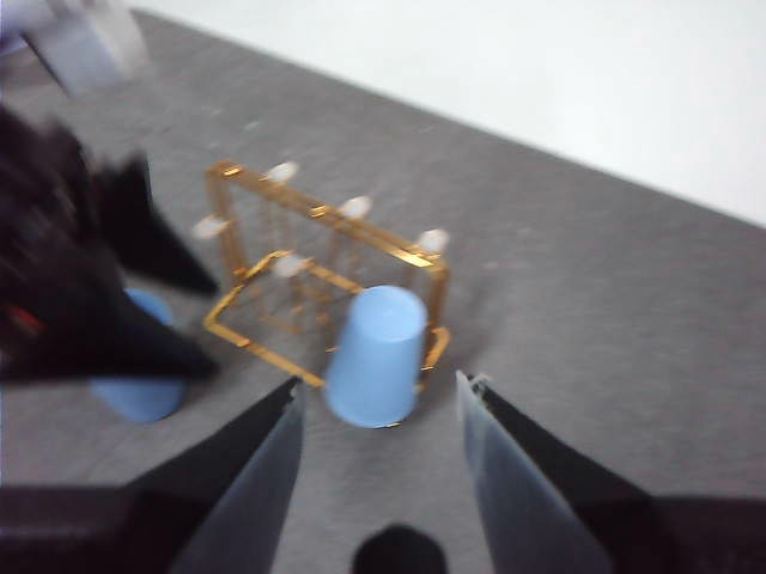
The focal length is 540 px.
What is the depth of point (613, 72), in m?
0.704
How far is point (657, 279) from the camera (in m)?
0.663
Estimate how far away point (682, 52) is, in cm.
65.2
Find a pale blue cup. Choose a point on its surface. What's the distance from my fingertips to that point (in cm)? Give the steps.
Where the fingertips would meet: at (391, 389), depth ~ 13.4 cm
Pale blue cup: at (374, 371), depth ~ 41.5 cm
Forward = object depth - fingertip depth = 41.5 - 13.4 = 28.1 cm
Right of the fingertips ~ -1.4 cm
Down from the fingertips ~ 4.1 cm
Straight-line distance = sqrt(forward**2 + right**2 + down**2) = sqrt(28.1**2 + (-1.4)**2 + 4.1**2) = 28.4 cm
